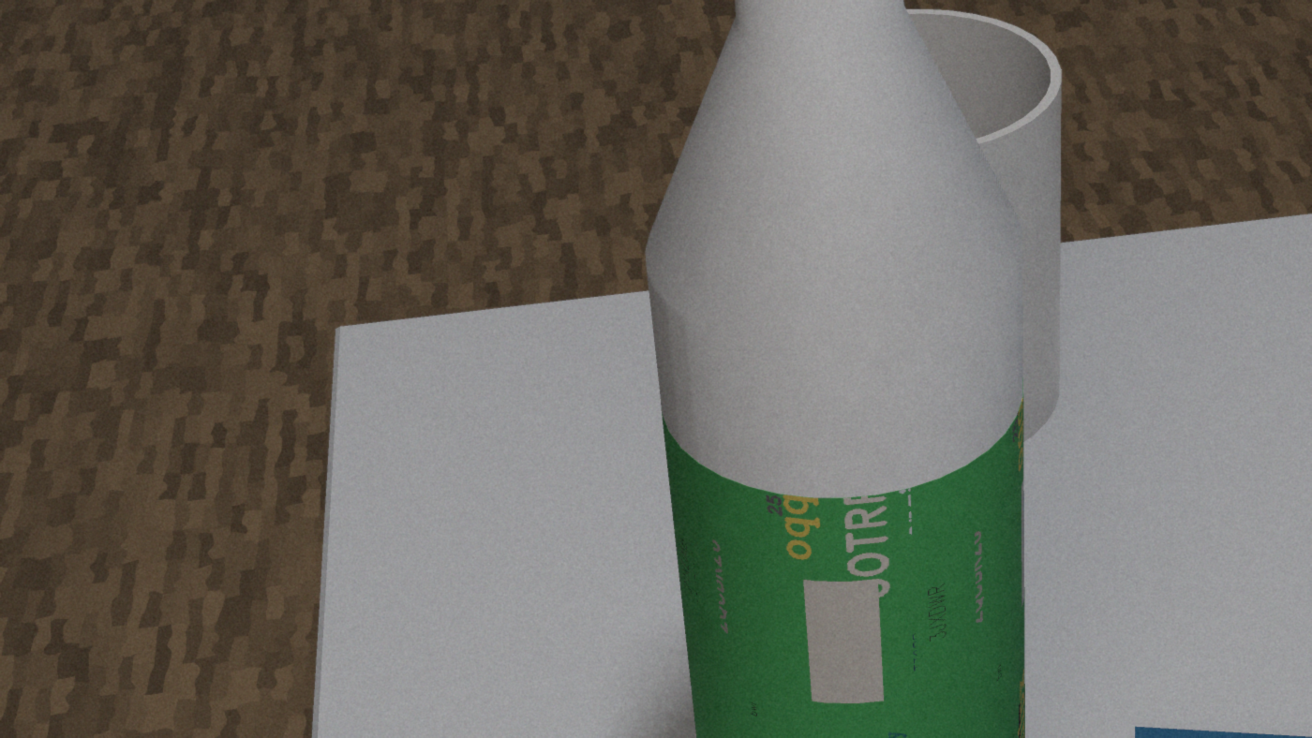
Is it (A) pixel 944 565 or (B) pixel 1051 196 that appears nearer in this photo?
(A) pixel 944 565

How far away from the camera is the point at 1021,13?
2994 millimetres

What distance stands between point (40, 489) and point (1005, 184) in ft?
5.95

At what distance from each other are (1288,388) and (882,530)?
12.00 inches

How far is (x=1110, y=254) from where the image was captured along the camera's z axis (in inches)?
32.50

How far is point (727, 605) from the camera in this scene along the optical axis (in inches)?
20.27

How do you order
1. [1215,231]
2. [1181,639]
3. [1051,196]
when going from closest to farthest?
[1181,639] < [1051,196] < [1215,231]

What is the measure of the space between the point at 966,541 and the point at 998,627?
0.102 feet

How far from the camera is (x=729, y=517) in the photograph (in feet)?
1.64

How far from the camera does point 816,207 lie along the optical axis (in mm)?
459

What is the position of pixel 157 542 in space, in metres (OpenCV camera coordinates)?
(-0.461, 0.161, 2.271)

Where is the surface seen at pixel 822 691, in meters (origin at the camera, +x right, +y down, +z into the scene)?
(0.035, 0.068, 0.515)

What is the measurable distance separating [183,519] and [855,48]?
1.92 m

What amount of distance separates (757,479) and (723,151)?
0.07m

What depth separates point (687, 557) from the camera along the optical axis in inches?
20.59

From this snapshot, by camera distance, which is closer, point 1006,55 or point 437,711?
point 437,711

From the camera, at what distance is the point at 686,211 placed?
0.48 m

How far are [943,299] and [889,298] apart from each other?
0.01 m

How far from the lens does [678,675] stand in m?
0.67

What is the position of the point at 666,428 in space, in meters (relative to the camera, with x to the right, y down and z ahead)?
(0.002, 0.012, 0.510)

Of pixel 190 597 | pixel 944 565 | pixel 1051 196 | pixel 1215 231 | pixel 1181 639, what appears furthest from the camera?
pixel 190 597

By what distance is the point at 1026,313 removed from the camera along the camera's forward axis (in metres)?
0.72
